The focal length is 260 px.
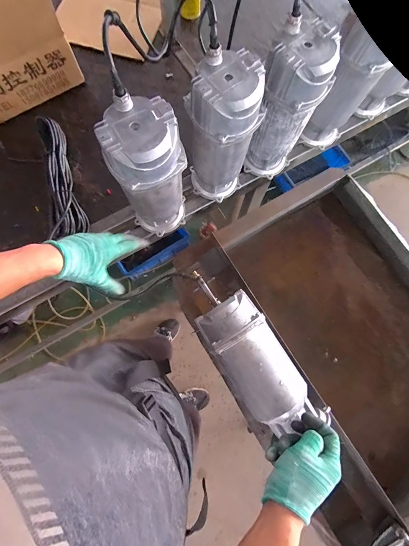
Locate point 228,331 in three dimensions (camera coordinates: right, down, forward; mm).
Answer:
(46, 110, 478)

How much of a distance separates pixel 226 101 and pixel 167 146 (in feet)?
0.398

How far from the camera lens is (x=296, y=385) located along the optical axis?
0.487 metres

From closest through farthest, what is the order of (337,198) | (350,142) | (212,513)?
(337,198), (212,513), (350,142)

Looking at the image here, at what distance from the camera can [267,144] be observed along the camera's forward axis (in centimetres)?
59.2

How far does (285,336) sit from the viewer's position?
2.612ft

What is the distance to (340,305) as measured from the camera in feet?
2.471

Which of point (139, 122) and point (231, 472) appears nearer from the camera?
point (139, 122)

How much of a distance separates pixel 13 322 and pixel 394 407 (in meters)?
1.645

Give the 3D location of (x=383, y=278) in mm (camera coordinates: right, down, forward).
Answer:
(524, 15, 748)

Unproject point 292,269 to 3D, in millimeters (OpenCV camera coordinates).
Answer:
(282, -13, 813)

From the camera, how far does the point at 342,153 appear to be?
158.5 centimetres

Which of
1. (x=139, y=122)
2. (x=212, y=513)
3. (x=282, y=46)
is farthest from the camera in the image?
(x=212, y=513)

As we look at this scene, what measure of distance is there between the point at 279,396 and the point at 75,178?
0.713m

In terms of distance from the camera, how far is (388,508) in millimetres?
507

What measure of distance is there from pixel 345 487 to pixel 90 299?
1.300m

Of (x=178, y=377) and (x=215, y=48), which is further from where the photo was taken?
(x=178, y=377)

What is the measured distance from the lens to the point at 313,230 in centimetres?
78.3

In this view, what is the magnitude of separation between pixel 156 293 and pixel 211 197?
2.846ft

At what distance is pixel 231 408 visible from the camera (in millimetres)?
1345

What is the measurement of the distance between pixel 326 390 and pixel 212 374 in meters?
0.745

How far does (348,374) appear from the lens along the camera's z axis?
69.8 cm

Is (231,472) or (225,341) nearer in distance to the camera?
(225,341)
